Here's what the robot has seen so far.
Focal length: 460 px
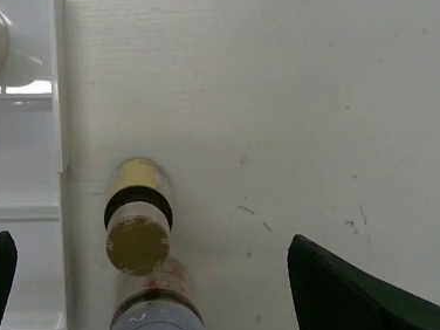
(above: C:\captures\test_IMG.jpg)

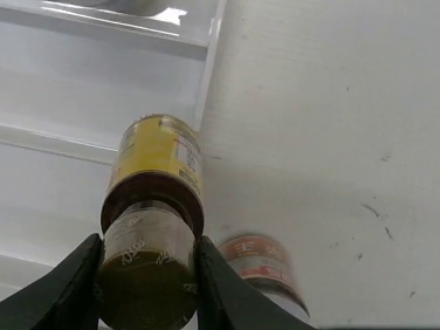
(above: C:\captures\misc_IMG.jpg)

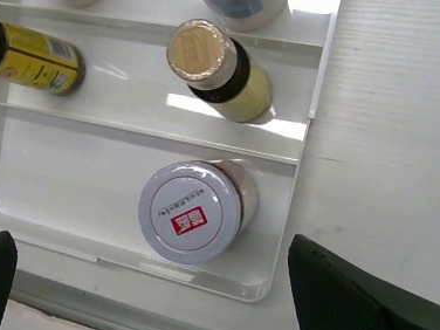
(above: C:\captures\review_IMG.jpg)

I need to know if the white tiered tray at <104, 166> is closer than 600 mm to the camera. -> yep
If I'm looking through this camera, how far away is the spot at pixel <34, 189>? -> ~395 mm
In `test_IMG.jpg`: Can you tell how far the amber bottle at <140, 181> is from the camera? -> ~250 mm
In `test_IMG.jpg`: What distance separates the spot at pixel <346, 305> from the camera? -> ~101 mm
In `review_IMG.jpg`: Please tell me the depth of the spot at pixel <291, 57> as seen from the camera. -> ~349 mm
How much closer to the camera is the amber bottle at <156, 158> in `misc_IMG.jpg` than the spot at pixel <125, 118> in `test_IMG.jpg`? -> 166 mm
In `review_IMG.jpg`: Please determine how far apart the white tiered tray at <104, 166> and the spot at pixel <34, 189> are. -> ~72 mm
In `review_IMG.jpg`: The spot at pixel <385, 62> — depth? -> ~342 mm
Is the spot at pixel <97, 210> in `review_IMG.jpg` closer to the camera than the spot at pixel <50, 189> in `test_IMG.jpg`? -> nope
